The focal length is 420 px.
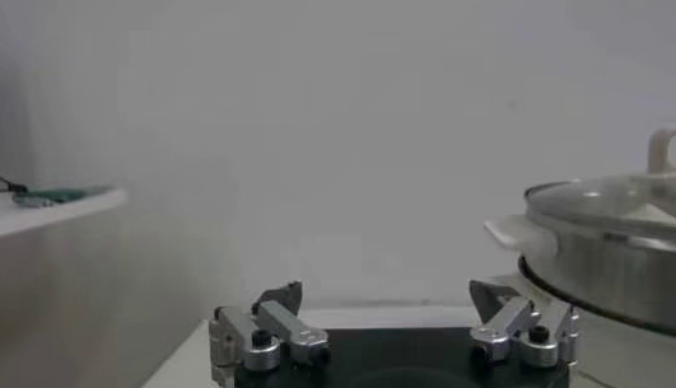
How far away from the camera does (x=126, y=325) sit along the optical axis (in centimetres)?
76.1

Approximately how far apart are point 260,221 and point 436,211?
0.29 meters

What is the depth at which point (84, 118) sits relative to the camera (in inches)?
28.61

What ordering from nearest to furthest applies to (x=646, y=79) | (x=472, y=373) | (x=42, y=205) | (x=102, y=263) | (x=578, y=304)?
1. (x=472, y=373)
2. (x=578, y=304)
3. (x=42, y=205)
4. (x=646, y=79)
5. (x=102, y=263)

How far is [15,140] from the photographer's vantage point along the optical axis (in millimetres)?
746

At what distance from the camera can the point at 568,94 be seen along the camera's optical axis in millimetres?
627

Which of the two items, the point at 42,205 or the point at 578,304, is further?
the point at 42,205

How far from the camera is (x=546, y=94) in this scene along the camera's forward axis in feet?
2.07

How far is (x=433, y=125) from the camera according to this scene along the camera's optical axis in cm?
65.8

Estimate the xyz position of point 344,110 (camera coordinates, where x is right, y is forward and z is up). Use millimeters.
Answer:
(11, 672, 135)

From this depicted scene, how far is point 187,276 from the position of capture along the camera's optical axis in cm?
73.9

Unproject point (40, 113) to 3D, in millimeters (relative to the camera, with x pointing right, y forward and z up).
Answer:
(-503, 736, 136)

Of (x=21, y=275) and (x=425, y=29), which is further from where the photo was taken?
(x=21, y=275)

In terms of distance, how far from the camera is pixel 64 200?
1.677 feet

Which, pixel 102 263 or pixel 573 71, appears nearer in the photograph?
pixel 573 71

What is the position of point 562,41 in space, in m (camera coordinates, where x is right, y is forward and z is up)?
(0.345, 0.617, 0.235)

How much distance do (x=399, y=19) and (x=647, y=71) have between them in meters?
0.39

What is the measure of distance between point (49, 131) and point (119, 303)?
31.7 centimetres

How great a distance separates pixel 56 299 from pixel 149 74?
432mm

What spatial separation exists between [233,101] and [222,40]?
0.321 feet

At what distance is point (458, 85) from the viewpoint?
64.5cm

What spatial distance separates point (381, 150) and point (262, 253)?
0.868 feet

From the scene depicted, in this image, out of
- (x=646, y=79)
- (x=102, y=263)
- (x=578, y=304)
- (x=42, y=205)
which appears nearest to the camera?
(x=578, y=304)
